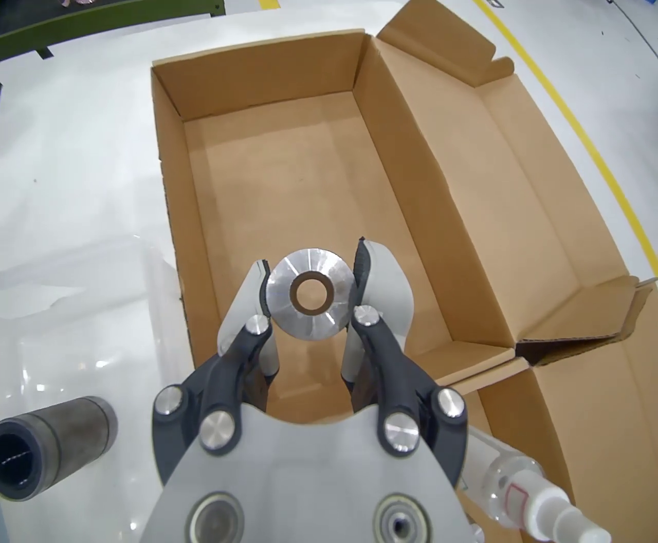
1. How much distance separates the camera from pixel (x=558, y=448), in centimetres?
15.5 centimetres
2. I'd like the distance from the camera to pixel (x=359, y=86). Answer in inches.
11.0 inches
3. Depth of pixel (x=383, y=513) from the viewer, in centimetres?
4.5 centimetres
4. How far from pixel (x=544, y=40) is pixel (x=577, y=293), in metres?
2.321 metres
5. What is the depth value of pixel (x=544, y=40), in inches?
57.2 inches
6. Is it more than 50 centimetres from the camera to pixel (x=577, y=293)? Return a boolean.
False
